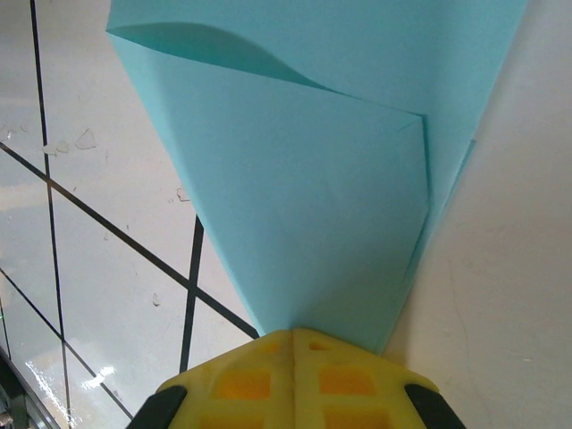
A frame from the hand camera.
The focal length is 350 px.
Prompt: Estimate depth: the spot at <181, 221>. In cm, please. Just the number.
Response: 11.0

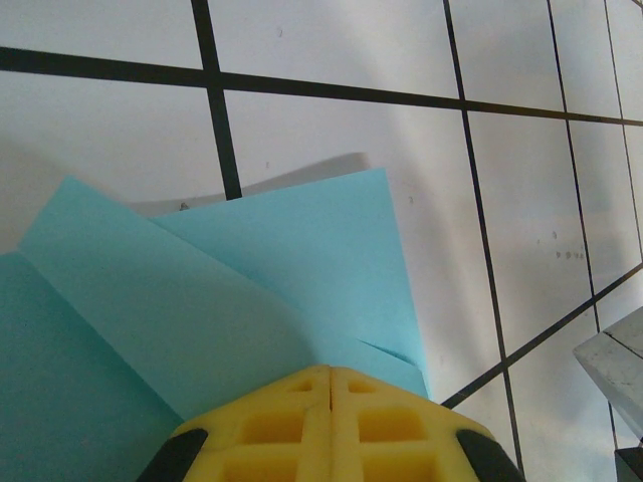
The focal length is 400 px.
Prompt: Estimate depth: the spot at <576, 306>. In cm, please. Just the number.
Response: 19.8

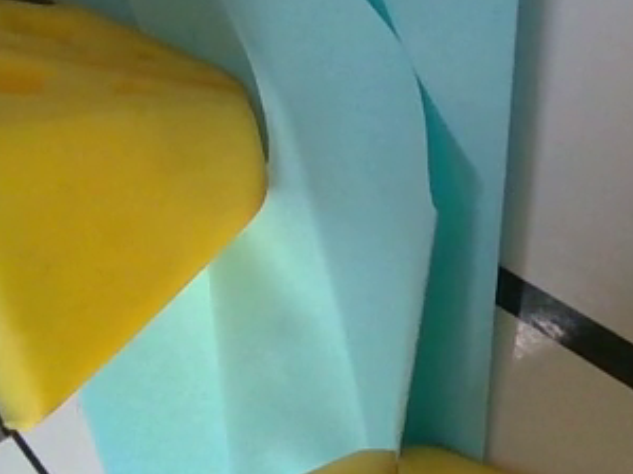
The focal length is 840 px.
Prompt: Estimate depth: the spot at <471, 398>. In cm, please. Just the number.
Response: 8.7

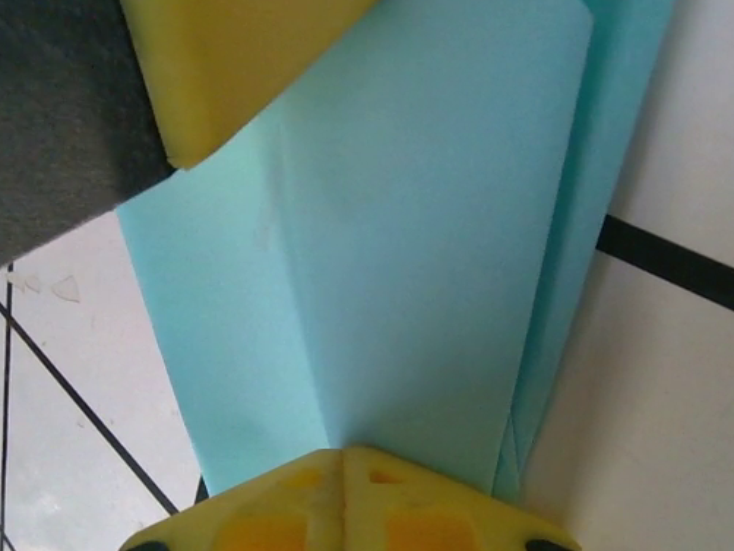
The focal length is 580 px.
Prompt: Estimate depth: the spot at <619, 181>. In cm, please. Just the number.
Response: 6.4

